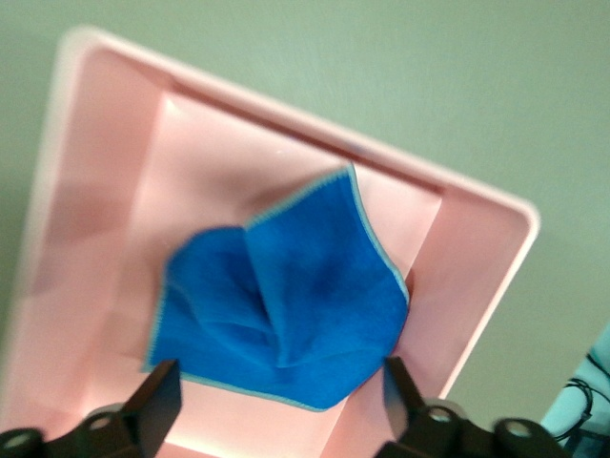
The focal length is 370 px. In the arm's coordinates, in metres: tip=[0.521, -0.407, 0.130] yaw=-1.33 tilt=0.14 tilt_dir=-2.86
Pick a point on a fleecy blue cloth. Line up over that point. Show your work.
Fleecy blue cloth: at (282, 307)
Going straight down, the gripper lands at: (289, 274)
Offset right in the image ≈ -0.006 m
Offset up in the image ≈ -0.025 m
Image right, in the arm's axes = (cos(yaw), sin(yaw)) = (cos(-1.33), sin(-1.33)) = (0.238, -0.971)
Image up, in the arm's axes = (-sin(yaw), cos(yaw)) = (0.971, 0.238)
Move = offset right * image right + offset up * image up = -0.006 * (0.238, -0.971) + (-0.025) * (0.971, 0.238) = (-0.026, 0.000) m
Target = tip + move = (0.521, -0.407) + (-0.026, 0.000) = (0.495, -0.407) m
Length of the move = sqrt((-0.026)^2 + 0.000^2) = 0.026 m
Lined up before moving (within 0.02 m)? 0.026 >= 0.02, so no
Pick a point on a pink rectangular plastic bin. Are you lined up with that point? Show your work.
Pink rectangular plastic bin: at (162, 152)
Going straight down, the gripper lands at: (289, 274)
Offset right in the image ≈ -0.092 m
Offset up in the image ≈ 0.087 m
Image right, in the arm's axes = (cos(yaw), sin(yaw)) = (cos(-1.33), sin(-1.33)) = (0.238, -0.971)
Image up, in the arm's axes = (-sin(yaw), cos(yaw)) = (0.971, 0.238)
Move = offset right * image right + offset up * image up = -0.092 * (0.238, -0.971) + 0.087 * (0.971, 0.238) = (0.063, 0.110) m
Target = tip + move = (0.521, -0.407) + (0.063, 0.110) = (0.584, -0.297) m
Length of the move = sqrt(0.063^2 + 0.110^2) = 0.127 m
Lined up (within 0.02 m)? 0.127 >= 0.02, so no
